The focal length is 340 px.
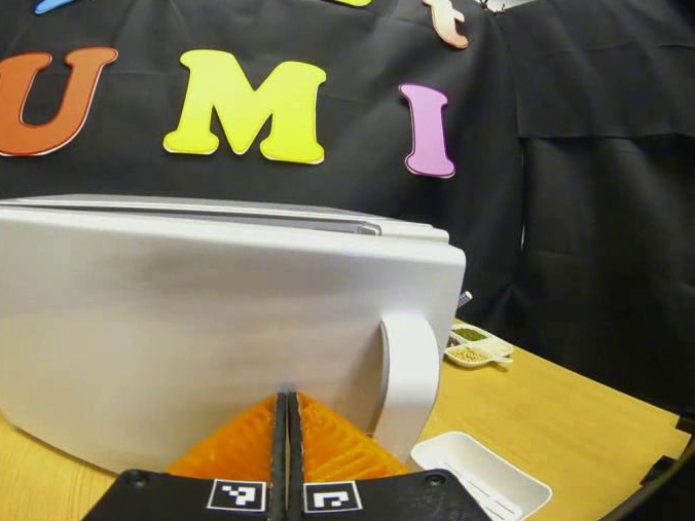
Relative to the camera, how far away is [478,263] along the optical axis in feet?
2.944

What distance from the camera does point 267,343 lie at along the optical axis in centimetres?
13.2

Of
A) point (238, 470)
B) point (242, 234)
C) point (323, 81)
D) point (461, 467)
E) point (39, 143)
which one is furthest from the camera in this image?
point (323, 81)

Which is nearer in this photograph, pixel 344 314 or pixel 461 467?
pixel 344 314

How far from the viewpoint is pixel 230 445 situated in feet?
0.300

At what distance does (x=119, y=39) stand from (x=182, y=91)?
0.232 m

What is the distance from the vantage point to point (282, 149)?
25.56 inches

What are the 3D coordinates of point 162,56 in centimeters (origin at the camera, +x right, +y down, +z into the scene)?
(-36.7, -49.4, 48.1)

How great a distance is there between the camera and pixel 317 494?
0.206 feet

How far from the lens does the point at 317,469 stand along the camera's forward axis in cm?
8.1

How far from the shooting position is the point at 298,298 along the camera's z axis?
0.430 ft

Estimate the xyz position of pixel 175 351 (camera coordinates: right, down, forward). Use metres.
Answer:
(-0.074, 0.047, 0.124)

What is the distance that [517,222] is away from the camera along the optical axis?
3.136ft

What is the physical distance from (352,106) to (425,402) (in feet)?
2.439

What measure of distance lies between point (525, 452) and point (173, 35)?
3.309ft

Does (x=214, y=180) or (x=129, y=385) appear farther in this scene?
(x=214, y=180)

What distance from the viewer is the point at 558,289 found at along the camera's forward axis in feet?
2.840

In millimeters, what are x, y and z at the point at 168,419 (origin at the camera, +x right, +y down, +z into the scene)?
(-87, 95, 131)

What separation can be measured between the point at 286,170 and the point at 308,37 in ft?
1.324

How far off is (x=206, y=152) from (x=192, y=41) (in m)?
0.312

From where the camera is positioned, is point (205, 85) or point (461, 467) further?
point (205, 85)

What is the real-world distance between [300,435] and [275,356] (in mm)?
43

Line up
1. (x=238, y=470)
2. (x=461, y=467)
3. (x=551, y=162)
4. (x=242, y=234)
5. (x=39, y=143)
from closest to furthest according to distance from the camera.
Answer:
(x=238, y=470) → (x=242, y=234) → (x=461, y=467) → (x=39, y=143) → (x=551, y=162)
